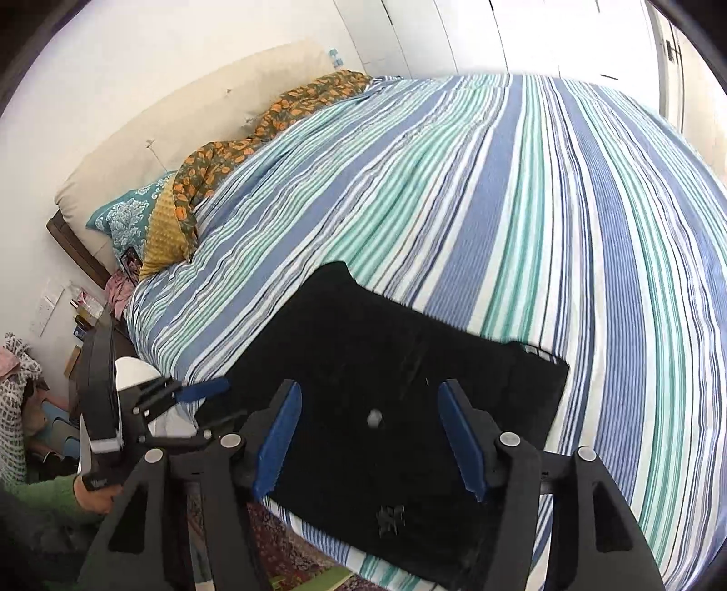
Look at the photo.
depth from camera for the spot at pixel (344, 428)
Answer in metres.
0.212
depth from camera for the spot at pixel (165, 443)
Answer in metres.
0.163
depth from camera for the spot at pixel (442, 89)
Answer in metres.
0.887
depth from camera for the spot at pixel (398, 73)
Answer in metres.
1.615
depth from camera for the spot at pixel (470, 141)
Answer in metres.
0.491
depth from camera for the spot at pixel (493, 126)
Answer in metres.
0.520
